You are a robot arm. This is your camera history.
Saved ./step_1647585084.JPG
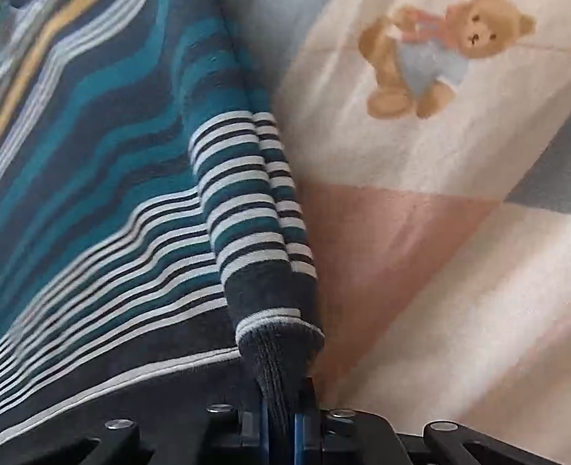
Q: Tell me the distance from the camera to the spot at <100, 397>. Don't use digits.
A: twenty-four centimetres
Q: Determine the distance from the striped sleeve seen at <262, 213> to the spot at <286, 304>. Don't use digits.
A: three centimetres
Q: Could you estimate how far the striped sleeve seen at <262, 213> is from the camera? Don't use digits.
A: fifteen centimetres
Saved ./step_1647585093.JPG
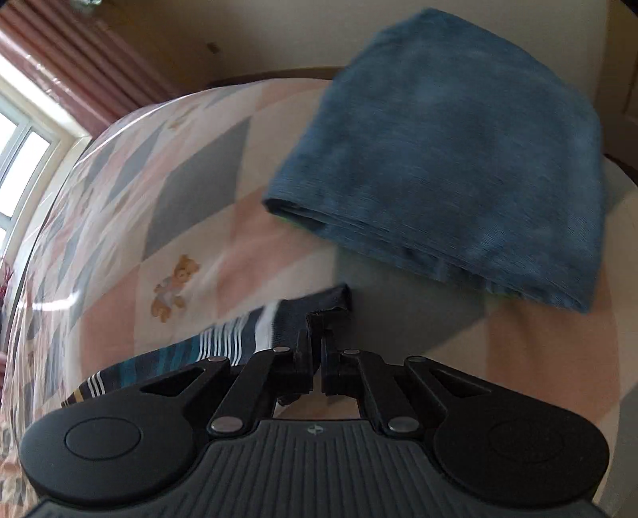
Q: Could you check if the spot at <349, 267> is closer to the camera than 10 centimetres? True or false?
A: false
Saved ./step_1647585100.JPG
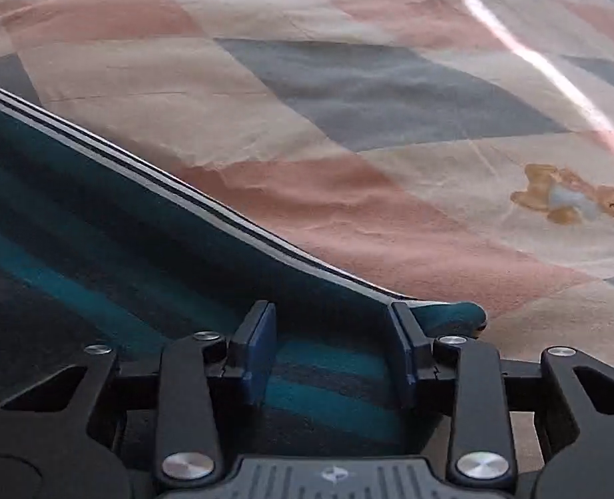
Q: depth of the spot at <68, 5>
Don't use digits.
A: thirty-four centimetres
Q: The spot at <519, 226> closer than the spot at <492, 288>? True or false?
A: false
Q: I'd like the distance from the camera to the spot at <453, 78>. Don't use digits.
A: thirty-two centimetres
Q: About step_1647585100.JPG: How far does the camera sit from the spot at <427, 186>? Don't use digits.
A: twenty-three centimetres
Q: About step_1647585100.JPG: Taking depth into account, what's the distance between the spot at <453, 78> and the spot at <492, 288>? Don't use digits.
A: twenty centimetres
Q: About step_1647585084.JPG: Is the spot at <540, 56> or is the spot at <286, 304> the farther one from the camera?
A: the spot at <540, 56>
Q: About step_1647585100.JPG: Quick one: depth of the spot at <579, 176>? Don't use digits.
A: twenty-four centimetres
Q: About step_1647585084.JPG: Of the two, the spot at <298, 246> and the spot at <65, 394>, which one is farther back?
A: the spot at <65, 394>
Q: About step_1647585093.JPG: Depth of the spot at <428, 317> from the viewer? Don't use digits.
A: twenty centimetres
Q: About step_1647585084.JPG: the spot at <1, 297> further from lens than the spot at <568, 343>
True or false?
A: true
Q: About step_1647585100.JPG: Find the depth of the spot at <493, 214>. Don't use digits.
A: twenty-two centimetres
